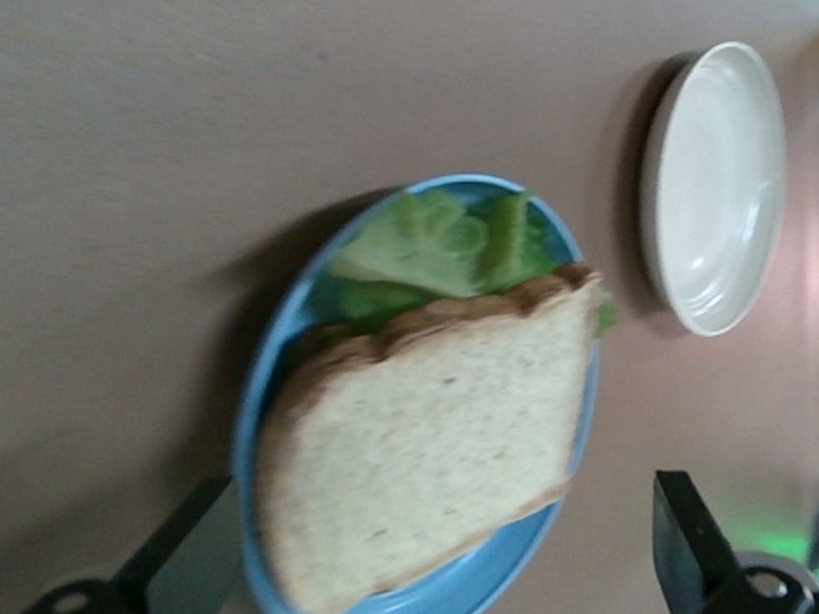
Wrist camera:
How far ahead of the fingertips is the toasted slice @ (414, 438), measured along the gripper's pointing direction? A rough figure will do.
3 inches
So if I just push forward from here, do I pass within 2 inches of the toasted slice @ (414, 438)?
yes
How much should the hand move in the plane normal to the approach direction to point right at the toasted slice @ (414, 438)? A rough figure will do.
1 inch left, then 1 inch down
